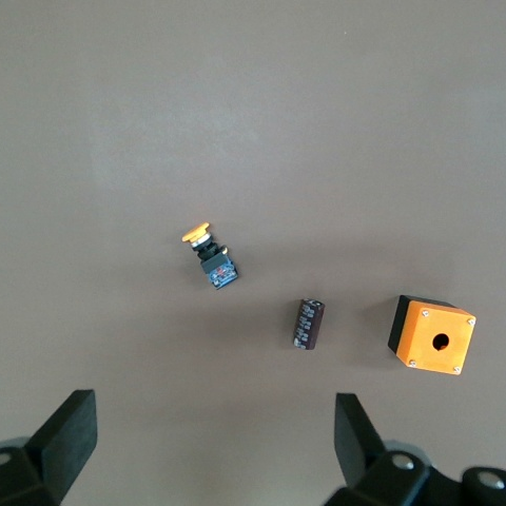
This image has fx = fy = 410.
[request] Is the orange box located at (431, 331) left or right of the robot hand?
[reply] right
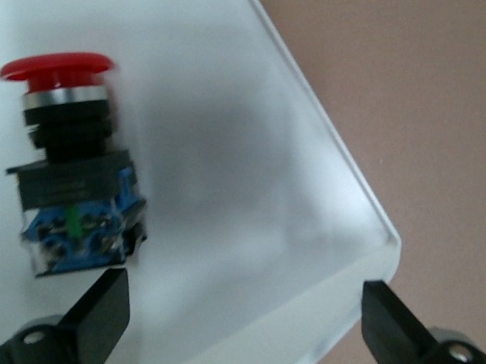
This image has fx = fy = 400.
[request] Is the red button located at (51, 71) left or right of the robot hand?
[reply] left
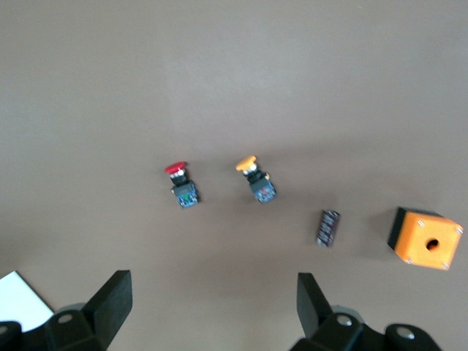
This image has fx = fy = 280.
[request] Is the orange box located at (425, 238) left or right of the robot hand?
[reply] right
